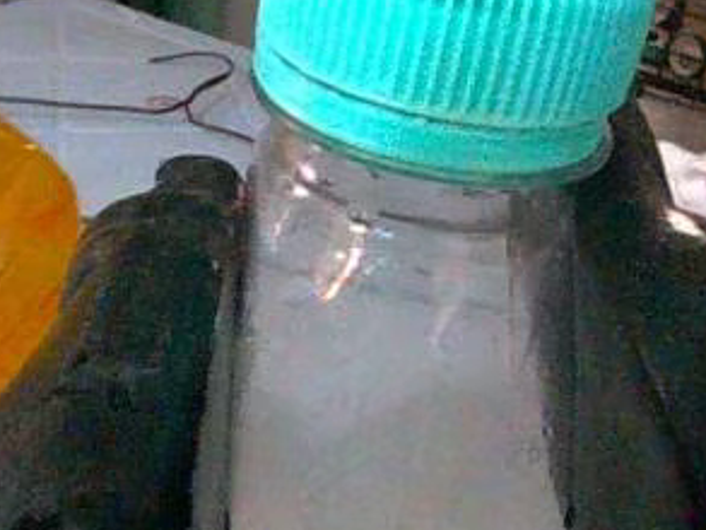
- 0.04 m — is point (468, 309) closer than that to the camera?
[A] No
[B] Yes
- A
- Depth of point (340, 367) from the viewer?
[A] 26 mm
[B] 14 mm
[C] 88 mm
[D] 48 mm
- C
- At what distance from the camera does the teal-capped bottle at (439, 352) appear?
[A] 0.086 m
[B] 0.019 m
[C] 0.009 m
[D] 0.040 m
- A
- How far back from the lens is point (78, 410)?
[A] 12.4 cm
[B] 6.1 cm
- B
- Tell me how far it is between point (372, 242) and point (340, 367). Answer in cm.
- 1.4 cm
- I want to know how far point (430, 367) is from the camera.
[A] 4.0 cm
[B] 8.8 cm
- B
